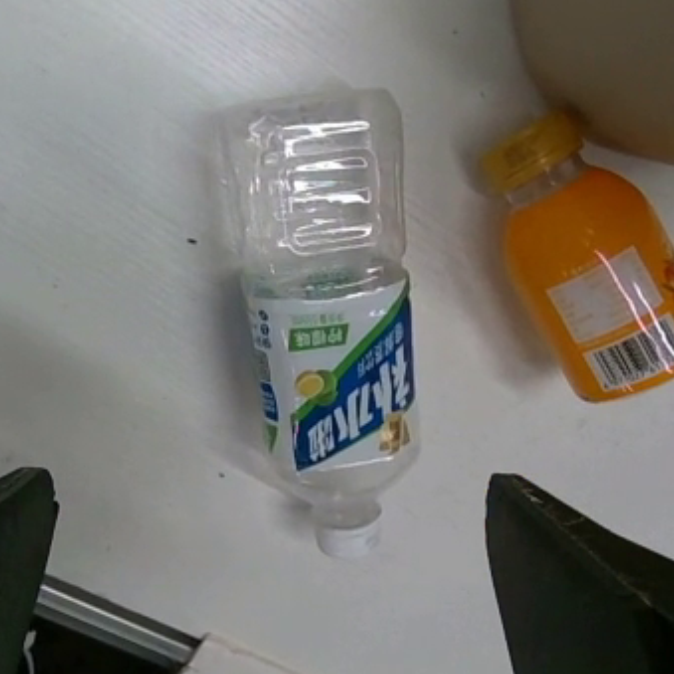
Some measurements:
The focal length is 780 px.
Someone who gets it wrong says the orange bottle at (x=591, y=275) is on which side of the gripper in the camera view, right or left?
left
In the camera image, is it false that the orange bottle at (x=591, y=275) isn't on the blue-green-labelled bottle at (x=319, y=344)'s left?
no
